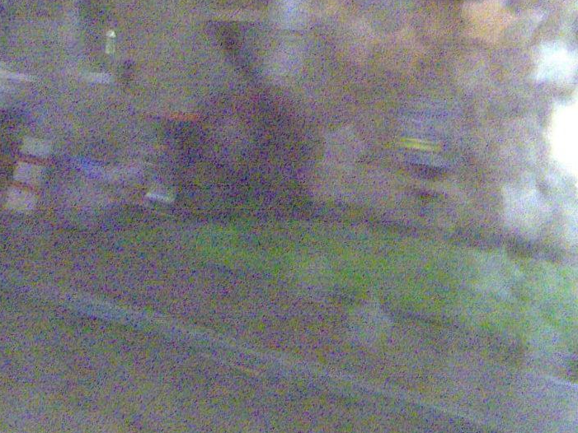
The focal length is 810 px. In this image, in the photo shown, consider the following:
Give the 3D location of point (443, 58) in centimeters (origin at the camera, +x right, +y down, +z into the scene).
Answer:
(246, -243, 1264)

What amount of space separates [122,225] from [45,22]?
11.1 meters

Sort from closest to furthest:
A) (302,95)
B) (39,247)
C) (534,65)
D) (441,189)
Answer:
(39,247) < (534,65) < (441,189) < (302,95)

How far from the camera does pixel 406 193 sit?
13141 millimetres

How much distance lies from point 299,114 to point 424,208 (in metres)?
2.55

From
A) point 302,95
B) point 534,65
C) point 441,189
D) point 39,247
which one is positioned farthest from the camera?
point 302,95

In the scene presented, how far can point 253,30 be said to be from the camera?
1813cm

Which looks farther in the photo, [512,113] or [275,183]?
[275,183]

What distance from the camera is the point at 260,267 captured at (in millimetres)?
7589

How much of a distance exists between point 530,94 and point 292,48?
4449 mm

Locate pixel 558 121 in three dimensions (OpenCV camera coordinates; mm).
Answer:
(3957, -1330, 11527)

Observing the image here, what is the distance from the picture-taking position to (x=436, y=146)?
12.4 meters

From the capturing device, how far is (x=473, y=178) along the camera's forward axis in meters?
12.4

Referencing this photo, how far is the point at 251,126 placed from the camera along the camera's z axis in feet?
41.5

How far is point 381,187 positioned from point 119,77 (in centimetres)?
657

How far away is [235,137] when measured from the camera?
12.4m

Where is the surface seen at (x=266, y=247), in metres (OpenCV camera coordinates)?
(-0.20, 0.29, 8.32)

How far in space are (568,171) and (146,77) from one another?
8827 mm

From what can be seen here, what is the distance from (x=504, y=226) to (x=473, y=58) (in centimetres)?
257

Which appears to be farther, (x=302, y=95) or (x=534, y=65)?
(x=302, y=95)

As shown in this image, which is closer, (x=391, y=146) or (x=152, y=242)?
(x=152, y=242)

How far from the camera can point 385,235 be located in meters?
10.2

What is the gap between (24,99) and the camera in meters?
18.8
